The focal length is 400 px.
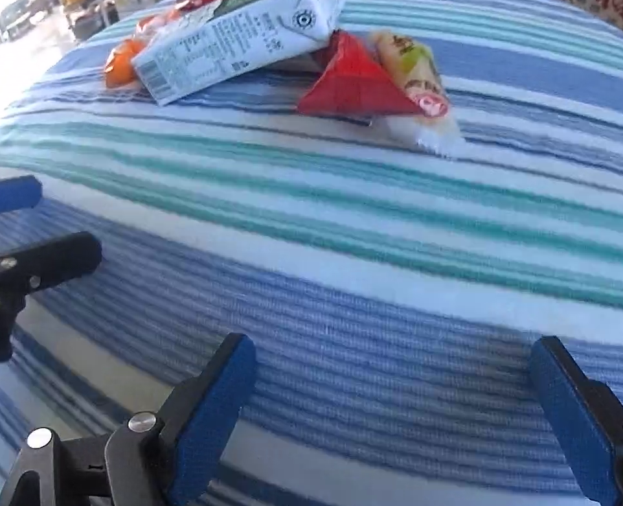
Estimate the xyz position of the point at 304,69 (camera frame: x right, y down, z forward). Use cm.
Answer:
(-0.8, -10.7, 21.8)

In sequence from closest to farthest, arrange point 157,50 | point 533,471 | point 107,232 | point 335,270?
point 533,471 < point 335,270 < point 107,232 < point 157,50

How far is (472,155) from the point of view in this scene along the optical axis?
16.0 centimetres

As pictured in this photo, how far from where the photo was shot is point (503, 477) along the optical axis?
91 millimetres

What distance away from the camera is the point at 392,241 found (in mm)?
142

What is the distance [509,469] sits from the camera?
92mm

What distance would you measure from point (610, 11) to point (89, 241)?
1.00 metres

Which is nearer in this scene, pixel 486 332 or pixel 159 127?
pixel 486 332

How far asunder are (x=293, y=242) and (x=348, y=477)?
8.5 centimetres

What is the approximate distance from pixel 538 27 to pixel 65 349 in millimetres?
347

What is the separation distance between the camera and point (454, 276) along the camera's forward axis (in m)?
0.13

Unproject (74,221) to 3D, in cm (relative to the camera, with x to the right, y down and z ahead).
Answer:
(-12.4, -1.4, 18.1)

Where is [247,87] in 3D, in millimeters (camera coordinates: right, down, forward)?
(-40, -95, 217)

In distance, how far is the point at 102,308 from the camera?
0.485ft

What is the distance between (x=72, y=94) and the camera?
0.28 metres

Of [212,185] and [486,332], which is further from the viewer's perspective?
[212,185]

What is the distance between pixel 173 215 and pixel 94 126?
0.420 feet

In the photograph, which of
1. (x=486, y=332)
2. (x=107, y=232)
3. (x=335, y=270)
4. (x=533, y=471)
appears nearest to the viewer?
(x=533, y=471)

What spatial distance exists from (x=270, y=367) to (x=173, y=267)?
0.194ft

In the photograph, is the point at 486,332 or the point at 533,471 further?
the point at 486,332

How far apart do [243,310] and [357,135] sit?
0.09 m

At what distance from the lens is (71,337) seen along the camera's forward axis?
14.3cm

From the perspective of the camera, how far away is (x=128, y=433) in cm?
7.2
